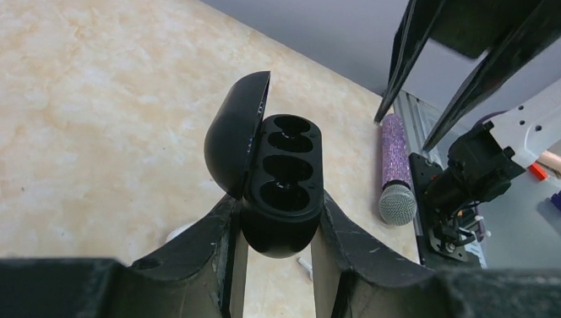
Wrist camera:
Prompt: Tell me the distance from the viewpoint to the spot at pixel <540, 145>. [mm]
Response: 456

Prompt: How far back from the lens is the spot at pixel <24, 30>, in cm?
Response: 42.5

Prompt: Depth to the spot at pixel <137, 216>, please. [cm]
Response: 35.2

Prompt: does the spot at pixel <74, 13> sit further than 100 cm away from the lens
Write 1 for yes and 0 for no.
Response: 0

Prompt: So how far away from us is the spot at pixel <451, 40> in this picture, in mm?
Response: 247

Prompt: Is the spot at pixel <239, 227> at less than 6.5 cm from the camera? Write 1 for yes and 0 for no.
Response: 0

